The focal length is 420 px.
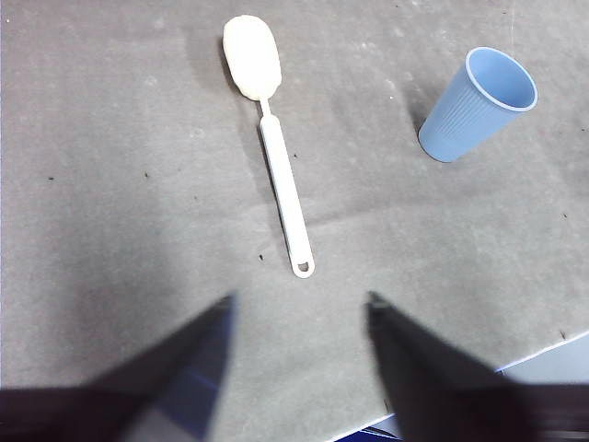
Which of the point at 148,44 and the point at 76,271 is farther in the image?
the point at 148,44

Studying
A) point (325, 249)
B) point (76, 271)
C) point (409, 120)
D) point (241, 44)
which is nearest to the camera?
point (76, 271)

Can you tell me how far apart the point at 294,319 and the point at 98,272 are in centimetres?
15.6

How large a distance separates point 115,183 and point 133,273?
0.08 meters

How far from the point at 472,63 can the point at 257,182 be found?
252mm

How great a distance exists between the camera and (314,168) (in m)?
0.43

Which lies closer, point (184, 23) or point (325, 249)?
point (325, 249)

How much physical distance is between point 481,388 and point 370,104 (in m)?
0.46

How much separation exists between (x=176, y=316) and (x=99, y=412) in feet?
0.90

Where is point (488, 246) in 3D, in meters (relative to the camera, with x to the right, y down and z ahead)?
(0.202, 0.027, 0.454)

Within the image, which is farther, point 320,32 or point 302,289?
point 320,32

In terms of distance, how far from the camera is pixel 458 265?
430 millimetres

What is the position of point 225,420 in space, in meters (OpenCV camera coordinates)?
(-0.055, 0.141, 0.299)

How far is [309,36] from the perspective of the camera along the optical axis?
20.52 inches

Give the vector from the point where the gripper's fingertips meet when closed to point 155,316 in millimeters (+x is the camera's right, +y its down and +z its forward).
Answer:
(-110, 44, 183)

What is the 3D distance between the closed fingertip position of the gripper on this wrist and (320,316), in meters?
0.23

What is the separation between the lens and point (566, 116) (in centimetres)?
61.6

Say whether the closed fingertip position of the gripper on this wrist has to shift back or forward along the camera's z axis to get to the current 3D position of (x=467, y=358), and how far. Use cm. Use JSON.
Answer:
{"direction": "back", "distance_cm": 4.3}

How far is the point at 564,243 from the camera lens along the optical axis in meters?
0.49

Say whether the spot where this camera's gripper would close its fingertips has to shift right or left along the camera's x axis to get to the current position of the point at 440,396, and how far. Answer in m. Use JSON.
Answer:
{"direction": "right", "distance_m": 0.027}

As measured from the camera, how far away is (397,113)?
19.92 inches

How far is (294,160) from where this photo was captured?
0.42m

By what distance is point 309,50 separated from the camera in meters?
0.51

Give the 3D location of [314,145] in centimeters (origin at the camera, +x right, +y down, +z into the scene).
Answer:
(1.3, -8.2, 44.3)

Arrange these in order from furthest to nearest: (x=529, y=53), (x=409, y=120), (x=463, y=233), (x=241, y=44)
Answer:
(x=529, y=53)
(x=409, y=120)
(x=463, y=233)
(x=241, y=44)

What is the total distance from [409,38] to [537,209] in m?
0.29

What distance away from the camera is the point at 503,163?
52.5 cm
